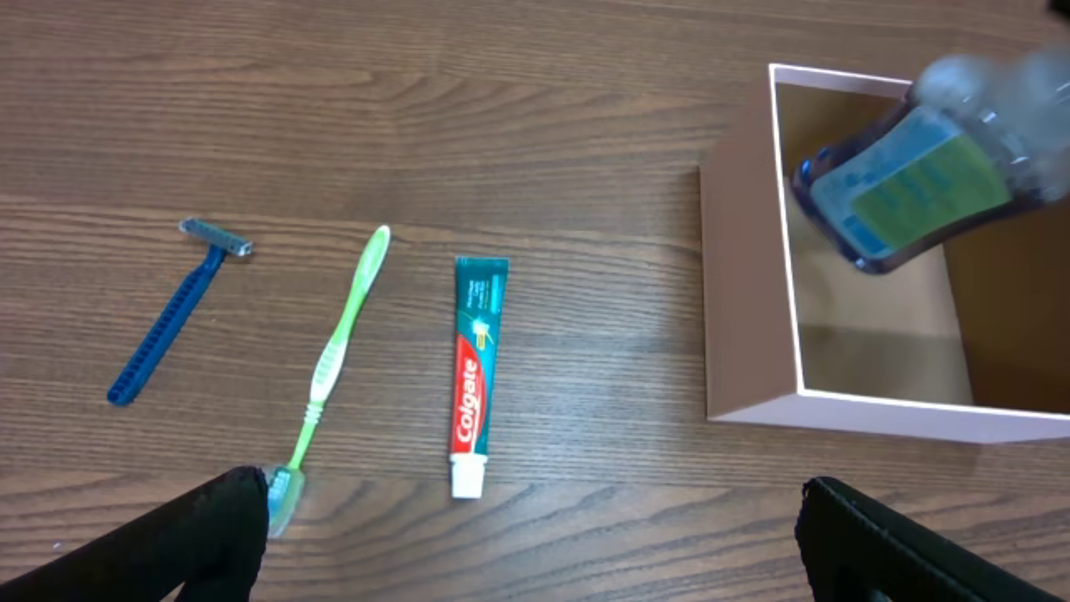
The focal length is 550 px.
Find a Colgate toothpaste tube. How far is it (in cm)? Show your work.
Location: (472, 375)
Edge pixels: (473, 499), (482, 259)
Apparent size = √((482 - 473)² + (499 - 259)²) = 240 px
Physical size ≈ 14.4 cm
Distance from the camera = focal length × physical size / apparent size = 550 × 14.4 / 240 = 33.0 cm
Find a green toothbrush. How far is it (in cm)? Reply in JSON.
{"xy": [335, 362], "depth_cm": 31.8}
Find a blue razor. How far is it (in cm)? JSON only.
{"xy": [178, 310], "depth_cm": 32.0}
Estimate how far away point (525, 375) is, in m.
0.333
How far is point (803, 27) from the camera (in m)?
0.453
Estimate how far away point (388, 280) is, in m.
0.344
